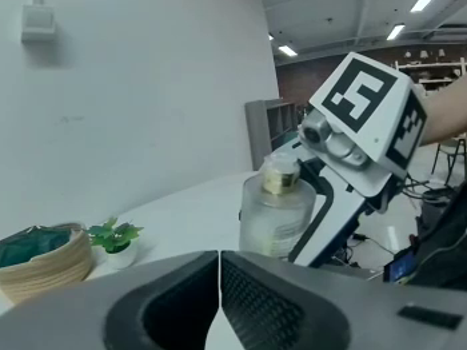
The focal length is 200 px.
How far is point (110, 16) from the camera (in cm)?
57.7
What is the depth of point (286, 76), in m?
4.92
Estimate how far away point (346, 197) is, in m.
0.15
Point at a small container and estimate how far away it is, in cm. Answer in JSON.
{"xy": [275, 211], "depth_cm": 15.4}
